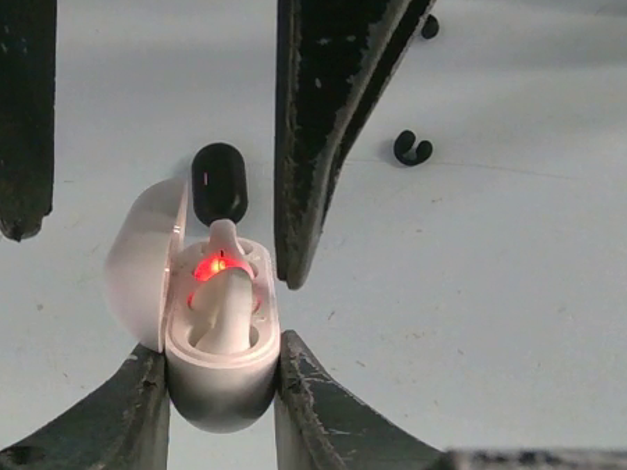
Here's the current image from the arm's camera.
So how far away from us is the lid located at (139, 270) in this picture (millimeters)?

Roughly 122 millimeters

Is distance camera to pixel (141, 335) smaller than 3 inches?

No

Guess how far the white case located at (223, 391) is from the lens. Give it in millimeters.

Roughly 116 millimeters

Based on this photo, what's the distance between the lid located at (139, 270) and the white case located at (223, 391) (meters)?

Roughly 0.031 meters

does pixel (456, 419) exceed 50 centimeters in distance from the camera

No

